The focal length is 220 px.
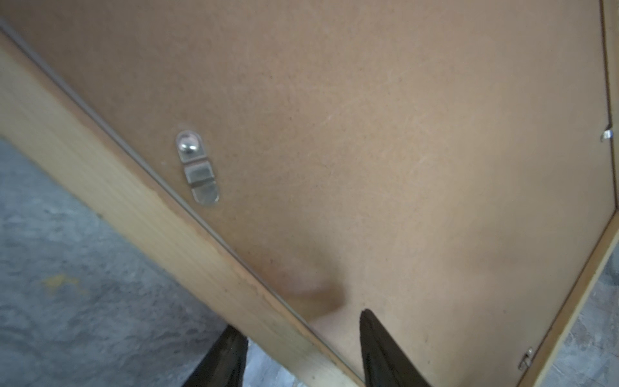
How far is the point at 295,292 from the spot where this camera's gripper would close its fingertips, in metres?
0.013

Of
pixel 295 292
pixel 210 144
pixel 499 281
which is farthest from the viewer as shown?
pixel 499 281

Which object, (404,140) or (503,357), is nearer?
(404,140)

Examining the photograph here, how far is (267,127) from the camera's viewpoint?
0.269 feet

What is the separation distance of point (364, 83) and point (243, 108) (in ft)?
0.170

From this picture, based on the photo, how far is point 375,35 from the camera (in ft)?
0.296

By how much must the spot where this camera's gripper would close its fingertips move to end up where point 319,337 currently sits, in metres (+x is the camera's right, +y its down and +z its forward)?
(0.008, 0.011, 0.011)

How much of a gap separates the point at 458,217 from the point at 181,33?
0.154 metres

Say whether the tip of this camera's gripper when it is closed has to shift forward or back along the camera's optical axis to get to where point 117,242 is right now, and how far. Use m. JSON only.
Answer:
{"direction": "back", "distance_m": 0.018}

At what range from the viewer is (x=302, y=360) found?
0.305 feet

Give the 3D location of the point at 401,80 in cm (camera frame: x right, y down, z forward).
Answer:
(4.4, -5.0, 9.8)

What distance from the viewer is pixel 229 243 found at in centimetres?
8.6

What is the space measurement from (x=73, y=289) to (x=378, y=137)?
127 mm

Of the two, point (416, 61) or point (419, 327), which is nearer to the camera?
point (416, 61)

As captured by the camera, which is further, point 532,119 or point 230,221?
point 532,119

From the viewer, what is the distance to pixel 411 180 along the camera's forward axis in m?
0.110

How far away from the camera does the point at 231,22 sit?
73mm

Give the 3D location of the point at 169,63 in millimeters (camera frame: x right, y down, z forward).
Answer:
(-42, -40, 69)

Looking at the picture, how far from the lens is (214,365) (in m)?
0.066

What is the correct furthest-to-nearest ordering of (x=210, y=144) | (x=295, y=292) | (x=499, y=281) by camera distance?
(x=499, y=281), (x=295, y=292), (x=210, y=144)

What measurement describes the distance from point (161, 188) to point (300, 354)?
0.082m

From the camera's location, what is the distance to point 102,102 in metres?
0.065

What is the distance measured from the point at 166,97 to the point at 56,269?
0.209ft

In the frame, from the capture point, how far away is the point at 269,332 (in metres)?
0.086

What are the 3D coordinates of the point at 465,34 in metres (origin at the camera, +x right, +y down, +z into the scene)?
(0.081, -0.077, 0.109)

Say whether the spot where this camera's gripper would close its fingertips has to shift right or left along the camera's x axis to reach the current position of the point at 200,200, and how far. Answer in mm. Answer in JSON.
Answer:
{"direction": "left", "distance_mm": 37}

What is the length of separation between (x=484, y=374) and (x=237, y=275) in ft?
0.687
